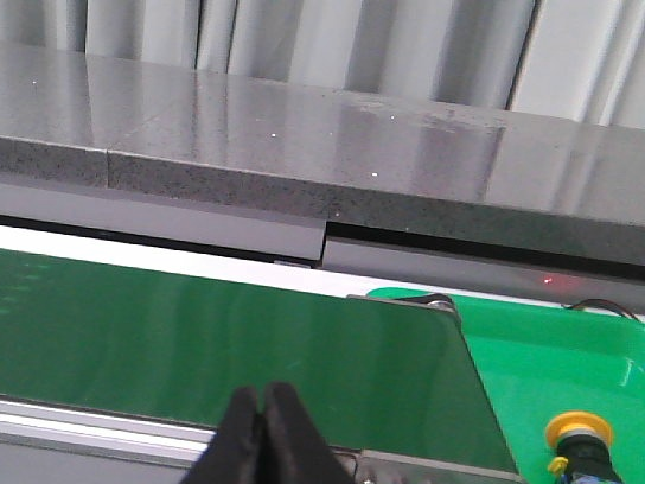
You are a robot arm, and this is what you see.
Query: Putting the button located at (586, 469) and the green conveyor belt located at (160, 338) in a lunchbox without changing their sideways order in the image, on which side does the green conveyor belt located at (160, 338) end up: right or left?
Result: Left.
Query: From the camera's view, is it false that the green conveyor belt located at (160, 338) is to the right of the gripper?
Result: Yes.
